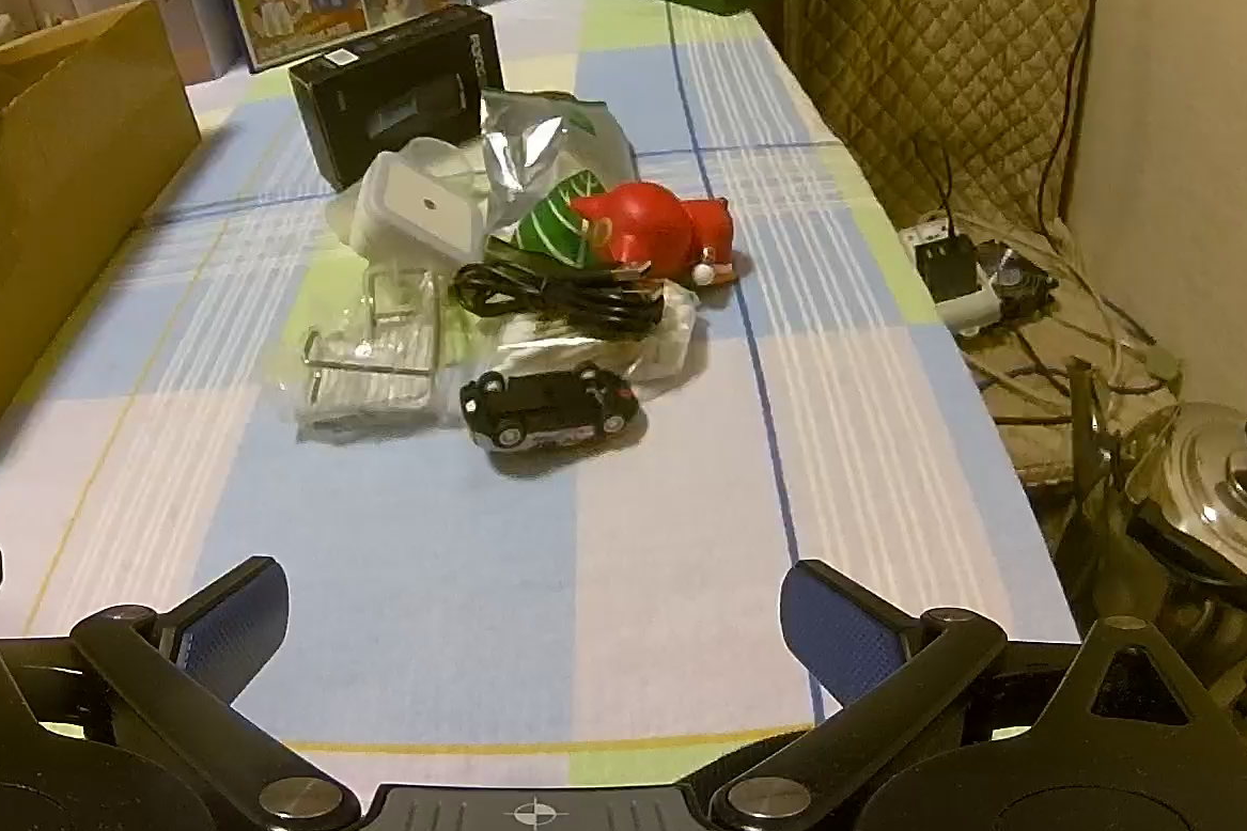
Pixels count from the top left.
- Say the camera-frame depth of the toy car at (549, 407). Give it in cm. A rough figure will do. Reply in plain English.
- Around 30 cm.
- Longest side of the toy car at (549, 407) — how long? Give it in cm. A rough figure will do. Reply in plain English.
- Roughly 7 cm.
